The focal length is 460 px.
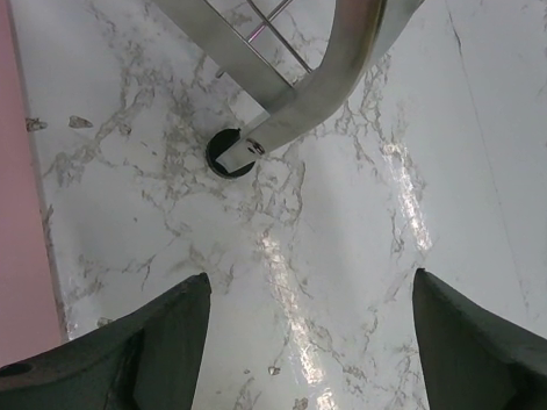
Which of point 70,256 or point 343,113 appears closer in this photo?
point 70,256

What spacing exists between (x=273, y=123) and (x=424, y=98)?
16.1cm

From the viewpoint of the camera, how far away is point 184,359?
12.1 centimetres

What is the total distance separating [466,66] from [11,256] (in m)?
0.263

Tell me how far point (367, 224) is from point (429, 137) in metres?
0.067

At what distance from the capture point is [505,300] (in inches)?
11.01

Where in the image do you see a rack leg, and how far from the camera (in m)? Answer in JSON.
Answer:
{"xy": [319, 77], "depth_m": 0.101}

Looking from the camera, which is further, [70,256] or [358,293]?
[358,293]

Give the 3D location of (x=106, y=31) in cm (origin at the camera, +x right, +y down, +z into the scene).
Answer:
(-7.4, -7.7, 21.3)

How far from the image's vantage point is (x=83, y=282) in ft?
0.671

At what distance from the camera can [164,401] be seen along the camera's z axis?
0.346ft

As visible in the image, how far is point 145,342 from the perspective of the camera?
0.095 m

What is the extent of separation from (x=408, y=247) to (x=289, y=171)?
84mm

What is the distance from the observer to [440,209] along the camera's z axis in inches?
10.48

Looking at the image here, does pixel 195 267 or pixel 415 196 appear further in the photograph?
pixel 415 196

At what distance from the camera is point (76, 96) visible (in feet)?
0.681

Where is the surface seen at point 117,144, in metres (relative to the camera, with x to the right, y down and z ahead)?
(-0.069, -0.027, 0.212)

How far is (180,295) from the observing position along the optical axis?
0.121 metres
